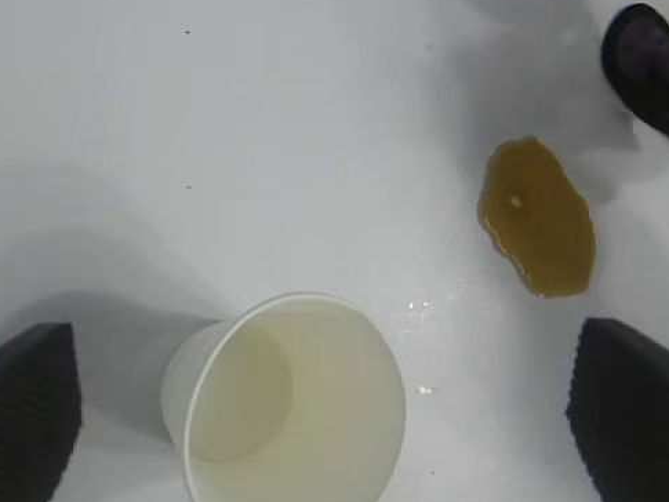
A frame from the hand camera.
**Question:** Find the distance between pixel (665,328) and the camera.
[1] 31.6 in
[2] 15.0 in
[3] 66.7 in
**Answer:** 2

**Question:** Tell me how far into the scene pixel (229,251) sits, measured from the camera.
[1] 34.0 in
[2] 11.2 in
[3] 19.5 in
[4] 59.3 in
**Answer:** 2

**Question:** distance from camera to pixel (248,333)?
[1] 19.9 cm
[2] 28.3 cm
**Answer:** 2

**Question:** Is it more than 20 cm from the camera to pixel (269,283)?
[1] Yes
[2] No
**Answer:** 1

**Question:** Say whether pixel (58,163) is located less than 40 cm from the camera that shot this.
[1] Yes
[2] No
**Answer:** 1

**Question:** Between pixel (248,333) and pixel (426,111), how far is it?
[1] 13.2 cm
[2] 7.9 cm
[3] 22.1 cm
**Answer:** 1

